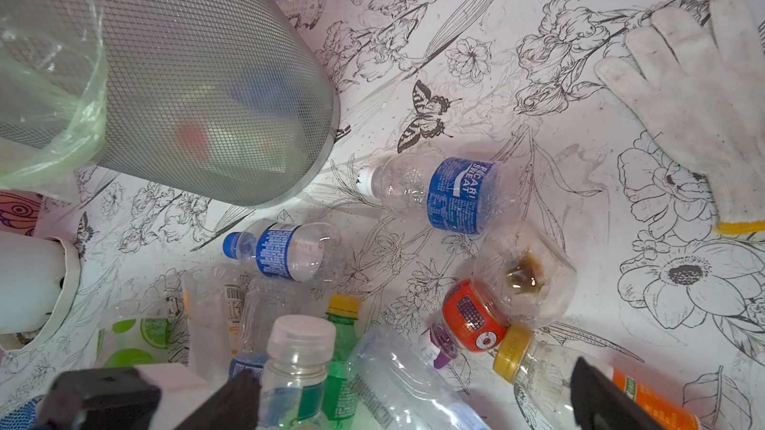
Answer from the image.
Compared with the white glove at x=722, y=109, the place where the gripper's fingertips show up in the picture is lower.
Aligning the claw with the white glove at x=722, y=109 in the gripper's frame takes 26.7 cm right and 3.3 cm up.
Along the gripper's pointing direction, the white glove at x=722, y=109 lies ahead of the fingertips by 22.5 cm.
